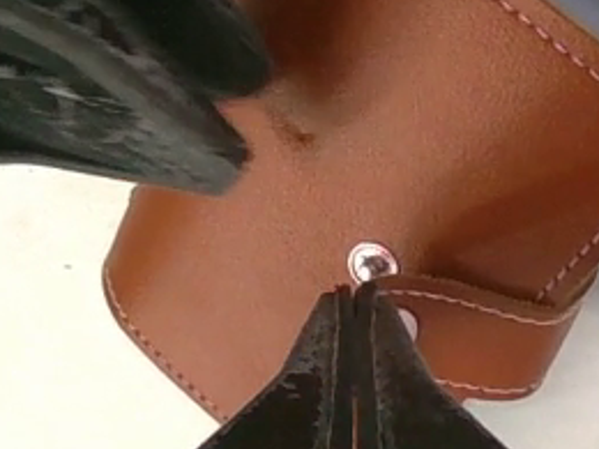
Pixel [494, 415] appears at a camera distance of 20 cm.
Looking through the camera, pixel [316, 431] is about 9 cm away.
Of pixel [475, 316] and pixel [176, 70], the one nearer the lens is pixel [176, 70].
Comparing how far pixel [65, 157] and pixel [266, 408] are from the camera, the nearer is pixel [266, 408].
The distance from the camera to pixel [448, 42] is 14 cm.
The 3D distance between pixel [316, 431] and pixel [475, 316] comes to 6 cm.
